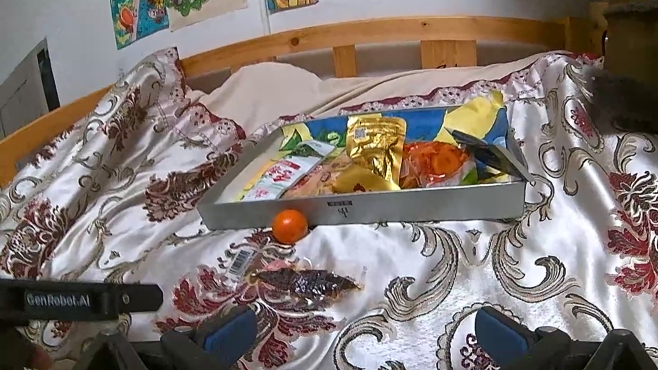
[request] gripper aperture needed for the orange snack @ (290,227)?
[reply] My estimate is 1.4 inches.
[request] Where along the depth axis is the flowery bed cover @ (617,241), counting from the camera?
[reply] Looks like 8.6 inches.
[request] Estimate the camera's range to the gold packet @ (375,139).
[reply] Estimated at 13.2 inches.
